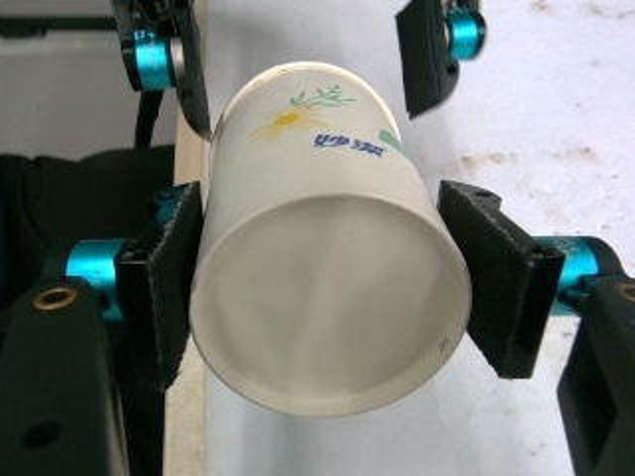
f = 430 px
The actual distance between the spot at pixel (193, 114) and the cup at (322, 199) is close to three inches.
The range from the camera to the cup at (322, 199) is three inches.
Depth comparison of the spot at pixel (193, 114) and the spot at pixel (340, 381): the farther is the spot at pixel (193, 114).
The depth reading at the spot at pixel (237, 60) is eleven inches.
